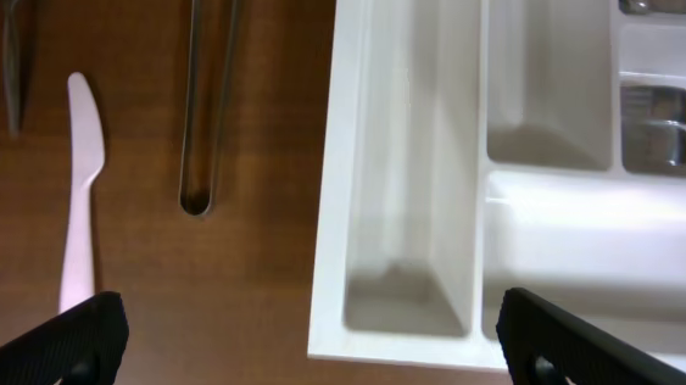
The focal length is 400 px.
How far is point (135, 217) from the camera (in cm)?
27.2
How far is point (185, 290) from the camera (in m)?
0.27
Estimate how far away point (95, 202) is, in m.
0.27
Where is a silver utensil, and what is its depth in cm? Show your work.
Position in the image: (662, 104)
Endpoints: (662, 85), (662, 122)
Apparent size = 122 - 85 = 37 px
True size ≈ 2.6 cm
Depth = focal length × true size / apparent size = 400 × 2.6 / 37 = 28.1 cm
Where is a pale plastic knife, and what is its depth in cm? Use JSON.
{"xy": [88, 156], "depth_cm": 27.6}
